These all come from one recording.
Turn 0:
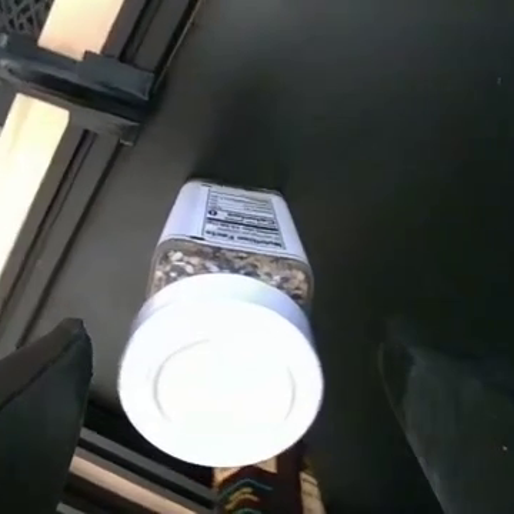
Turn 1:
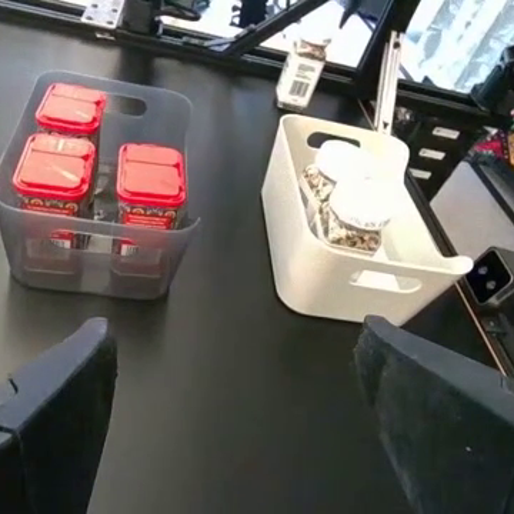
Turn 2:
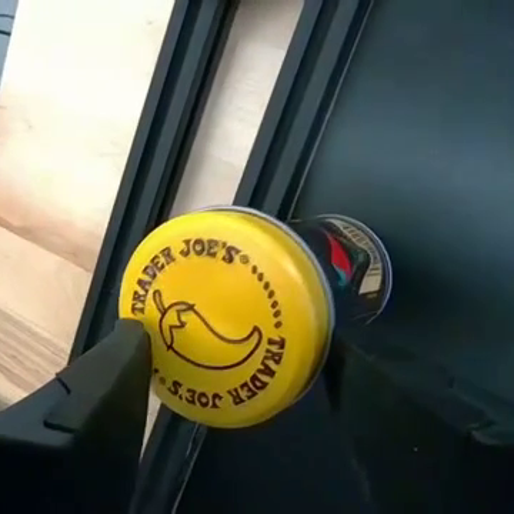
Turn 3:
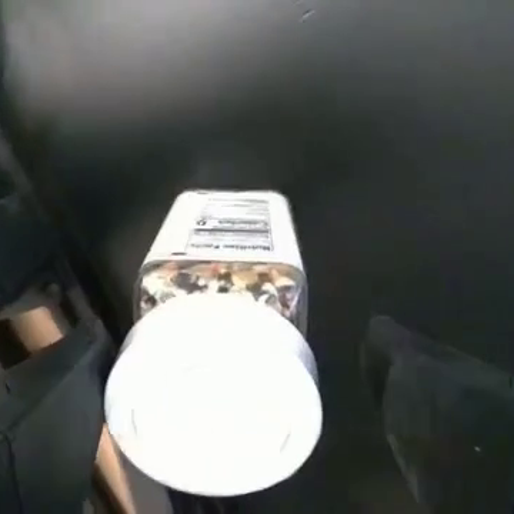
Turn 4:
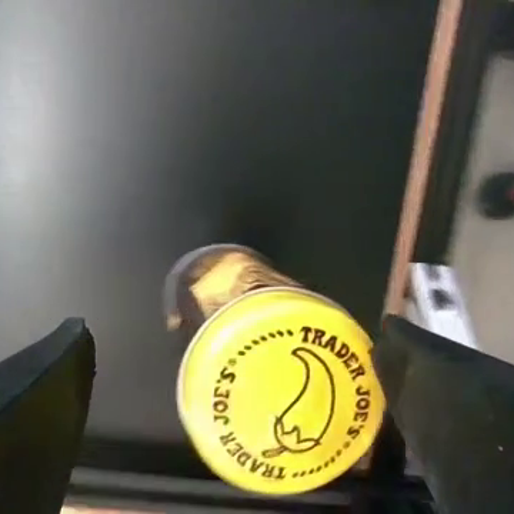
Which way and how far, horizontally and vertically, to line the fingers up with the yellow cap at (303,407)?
Right by 15 millimeters / down by 12 millimeters.
